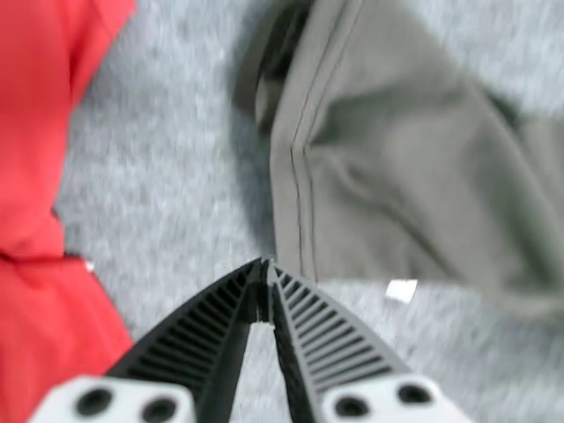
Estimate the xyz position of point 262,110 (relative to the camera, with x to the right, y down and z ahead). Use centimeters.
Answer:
(-0.5, -4.2, 17.2)

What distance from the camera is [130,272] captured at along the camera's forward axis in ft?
0.688

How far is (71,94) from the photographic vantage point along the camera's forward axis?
0.169 m

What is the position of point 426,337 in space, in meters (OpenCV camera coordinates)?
(0.083, 0.071, 0.221)

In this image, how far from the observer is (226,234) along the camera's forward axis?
20.0 centimetres

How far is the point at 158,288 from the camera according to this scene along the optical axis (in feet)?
0.698

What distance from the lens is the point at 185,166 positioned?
0.612ft

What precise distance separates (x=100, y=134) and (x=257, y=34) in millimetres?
83

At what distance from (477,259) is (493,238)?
0.041 ft

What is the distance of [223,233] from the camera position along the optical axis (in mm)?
199

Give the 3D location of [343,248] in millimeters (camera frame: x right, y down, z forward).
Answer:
(33, 19, 190)

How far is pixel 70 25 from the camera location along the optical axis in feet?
0.516

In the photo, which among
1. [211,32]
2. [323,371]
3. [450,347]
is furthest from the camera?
[450,347]

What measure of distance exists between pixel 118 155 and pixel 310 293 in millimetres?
123

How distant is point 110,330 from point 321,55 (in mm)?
174

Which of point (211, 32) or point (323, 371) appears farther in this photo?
point (211, 32)

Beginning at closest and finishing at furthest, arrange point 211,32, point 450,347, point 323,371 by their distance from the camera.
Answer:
point 323,371
point 211,32
point 450,347

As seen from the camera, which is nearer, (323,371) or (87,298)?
(323,371)

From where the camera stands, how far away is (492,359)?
0.228m

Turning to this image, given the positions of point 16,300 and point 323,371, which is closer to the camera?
point 323,371

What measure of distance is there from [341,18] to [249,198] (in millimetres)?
87

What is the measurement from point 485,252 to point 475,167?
44 mm

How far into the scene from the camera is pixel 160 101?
0.175 meters
